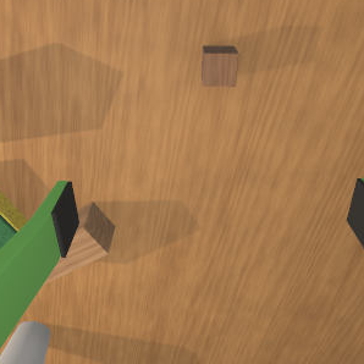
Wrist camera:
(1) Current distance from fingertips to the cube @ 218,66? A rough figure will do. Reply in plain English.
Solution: It's 8 inches.
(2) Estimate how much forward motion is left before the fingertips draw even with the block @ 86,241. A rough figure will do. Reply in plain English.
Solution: Something like 8 inches.
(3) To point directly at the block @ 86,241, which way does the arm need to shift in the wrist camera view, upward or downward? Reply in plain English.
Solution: Go down to aim at the block @ 86,241.
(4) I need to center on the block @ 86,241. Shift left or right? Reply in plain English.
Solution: Should be left.
